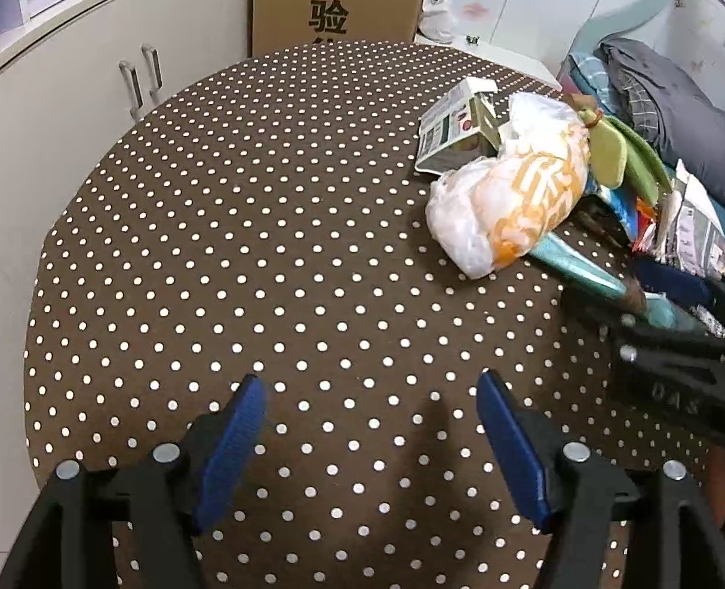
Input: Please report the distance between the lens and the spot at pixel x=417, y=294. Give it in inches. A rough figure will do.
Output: 6 inches
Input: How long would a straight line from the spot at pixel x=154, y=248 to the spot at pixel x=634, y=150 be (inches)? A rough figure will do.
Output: 11 inches
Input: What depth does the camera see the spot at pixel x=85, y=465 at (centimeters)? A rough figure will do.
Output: 10 centimeters
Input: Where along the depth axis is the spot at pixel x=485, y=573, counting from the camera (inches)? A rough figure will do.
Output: 4 inches
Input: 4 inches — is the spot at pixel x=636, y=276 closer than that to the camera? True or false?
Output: false
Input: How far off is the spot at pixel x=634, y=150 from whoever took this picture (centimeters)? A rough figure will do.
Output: 17 centimeters
